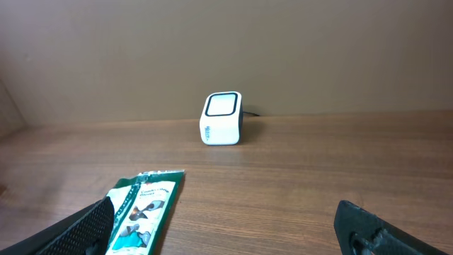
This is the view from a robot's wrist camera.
<question>How far forward, along the gripper's axis, is the green packet at x=142, y=195 from the tips of the jaws, in inches? Number only.</question>
<answer>8.8</answer>
<question>Tell me the sideways offset of the green packet at x=142, y=195 relative to the end effector. [inches] Number only. Count left as positive.</question>
<answer>5.4</answer>
